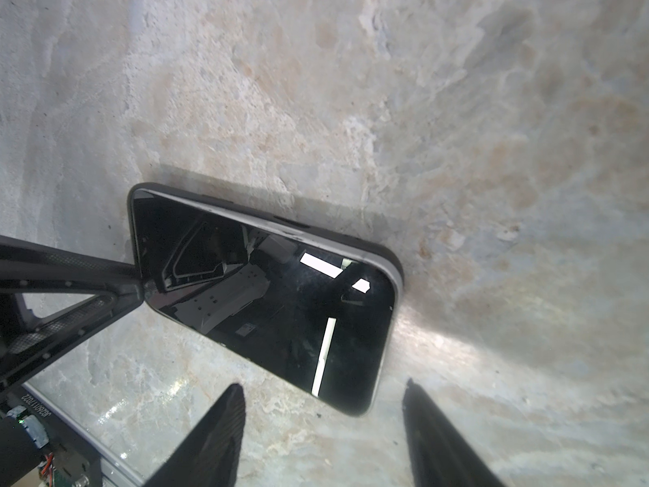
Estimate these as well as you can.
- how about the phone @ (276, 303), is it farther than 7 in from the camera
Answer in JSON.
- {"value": false}
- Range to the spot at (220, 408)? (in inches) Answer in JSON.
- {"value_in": 3.1}
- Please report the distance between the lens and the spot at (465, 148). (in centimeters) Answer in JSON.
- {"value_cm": 9.4}
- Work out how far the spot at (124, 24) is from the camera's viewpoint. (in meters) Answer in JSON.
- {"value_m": 0.136}
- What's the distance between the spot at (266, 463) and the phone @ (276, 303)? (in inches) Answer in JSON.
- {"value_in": 4.8}
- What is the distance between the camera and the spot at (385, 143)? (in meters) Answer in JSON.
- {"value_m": 0.104}
